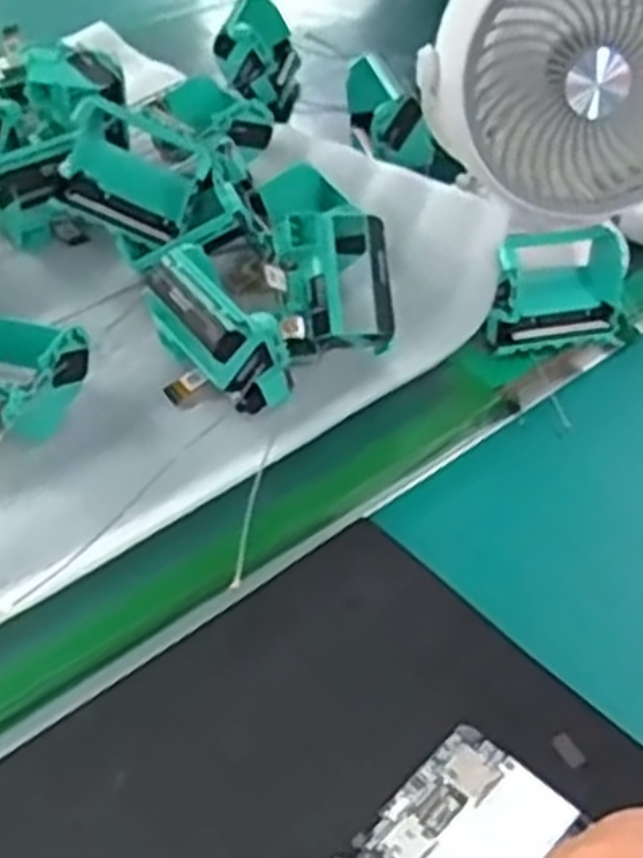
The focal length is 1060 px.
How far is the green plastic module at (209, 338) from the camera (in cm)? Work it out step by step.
Edge pixels: (189, 243), (245, 413)
Actual span ≈ 8.4 cm
Apparent span = √((245 − 189)² + (413 − 243)²) = 179 px
Depth = focal length × actual span ÷ apparent span = 1060 × 8.4 ÷ 179 = 49.7 cm
